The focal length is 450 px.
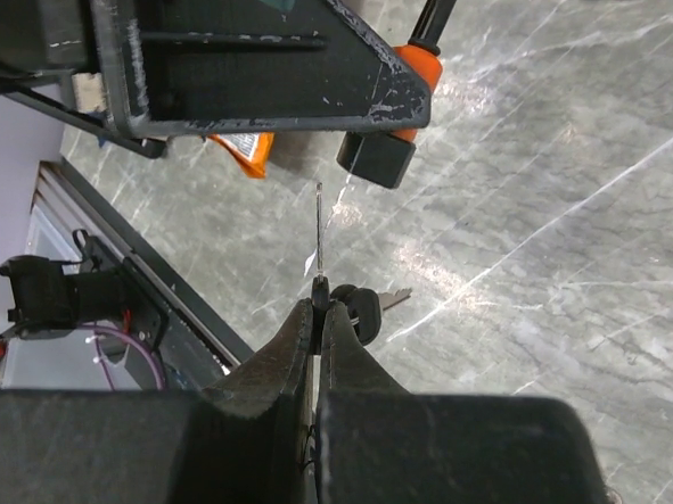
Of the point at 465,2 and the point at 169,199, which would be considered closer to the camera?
the point at 465,2

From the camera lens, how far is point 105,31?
0.106 m

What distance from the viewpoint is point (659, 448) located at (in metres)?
0.253

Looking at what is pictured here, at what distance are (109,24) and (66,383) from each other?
0.744m

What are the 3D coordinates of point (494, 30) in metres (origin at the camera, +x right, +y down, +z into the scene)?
(0.106, -0.149, 0.298)

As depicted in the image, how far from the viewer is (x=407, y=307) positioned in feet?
1.131

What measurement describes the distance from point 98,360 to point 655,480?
63.2cm

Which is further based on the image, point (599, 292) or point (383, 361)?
point (383, 361)

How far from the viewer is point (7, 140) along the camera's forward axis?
26.15 inches

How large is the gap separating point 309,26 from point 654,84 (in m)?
0.227

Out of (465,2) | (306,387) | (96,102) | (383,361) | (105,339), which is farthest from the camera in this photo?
(105,339)

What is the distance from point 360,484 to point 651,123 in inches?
11.64

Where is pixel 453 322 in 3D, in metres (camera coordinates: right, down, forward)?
(0.085, 0.051, 0.323)

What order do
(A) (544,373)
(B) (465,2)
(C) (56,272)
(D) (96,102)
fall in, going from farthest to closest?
1. (C) (56,272)
2. (B) (465,2)
3. (A) (544,373)
4. (D) (96,102)

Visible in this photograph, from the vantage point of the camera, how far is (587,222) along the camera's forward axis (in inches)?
10.66

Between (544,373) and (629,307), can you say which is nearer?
(629,307)

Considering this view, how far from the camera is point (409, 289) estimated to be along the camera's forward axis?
1.110 ft

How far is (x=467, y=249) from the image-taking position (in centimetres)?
31.5

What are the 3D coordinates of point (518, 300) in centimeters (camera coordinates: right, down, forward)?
(12.1, 3.3, 29.6)

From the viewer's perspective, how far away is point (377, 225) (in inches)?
14.07

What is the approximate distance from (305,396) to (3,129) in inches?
30.69

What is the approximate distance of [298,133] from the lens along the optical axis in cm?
40.1

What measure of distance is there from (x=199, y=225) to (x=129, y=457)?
1.576ft
